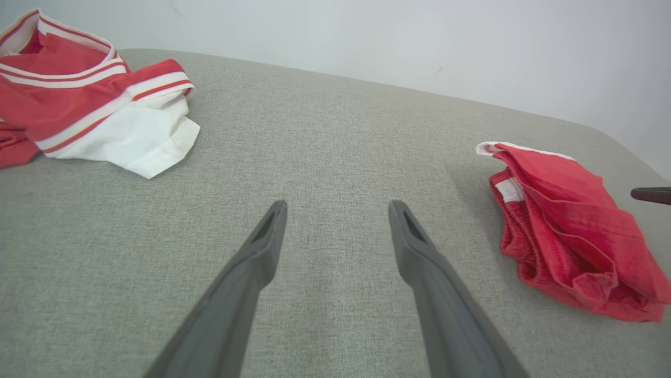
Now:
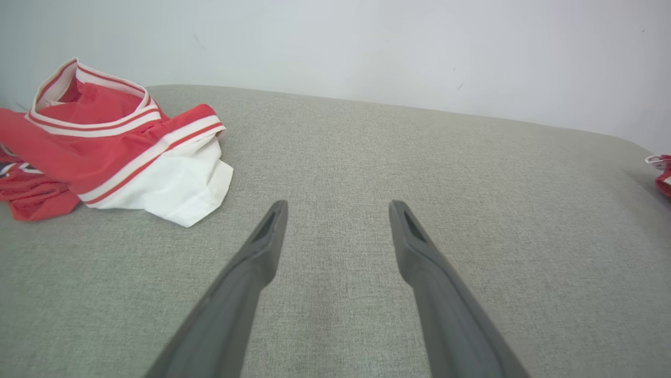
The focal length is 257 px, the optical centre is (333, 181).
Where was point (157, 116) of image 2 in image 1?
[122, 70]
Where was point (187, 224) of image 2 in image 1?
[149, 176]
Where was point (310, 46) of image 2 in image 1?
[291, 18]
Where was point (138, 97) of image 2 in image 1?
[104, 53]
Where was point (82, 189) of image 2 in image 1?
[39, 135]
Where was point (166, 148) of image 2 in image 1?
[130, 100]
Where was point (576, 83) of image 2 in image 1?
[551, 72]
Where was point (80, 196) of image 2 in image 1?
[38, 144]
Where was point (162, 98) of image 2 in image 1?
[132, 59]
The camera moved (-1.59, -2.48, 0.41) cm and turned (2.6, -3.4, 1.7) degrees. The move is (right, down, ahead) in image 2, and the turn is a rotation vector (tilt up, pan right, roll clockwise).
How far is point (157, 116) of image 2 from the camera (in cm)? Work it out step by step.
Same point in image 1: (122, 70)
Lens distortion: too large to triangulate
Depth by eye ≈ 23.9 cm
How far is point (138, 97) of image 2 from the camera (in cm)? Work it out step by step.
Same point in image 1: (104, 53)
Lens distortion: too large to triangulate
Depth by eye ≈ 27.0 cm
